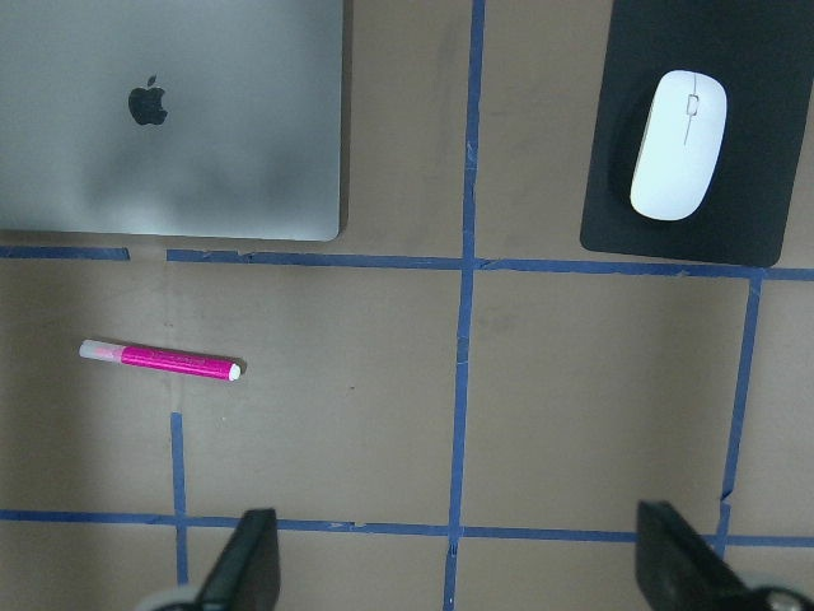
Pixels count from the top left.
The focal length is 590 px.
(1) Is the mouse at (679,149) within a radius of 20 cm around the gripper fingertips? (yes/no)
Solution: No
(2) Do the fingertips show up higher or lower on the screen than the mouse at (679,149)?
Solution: Lower
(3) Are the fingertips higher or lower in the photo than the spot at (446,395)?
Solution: Lower
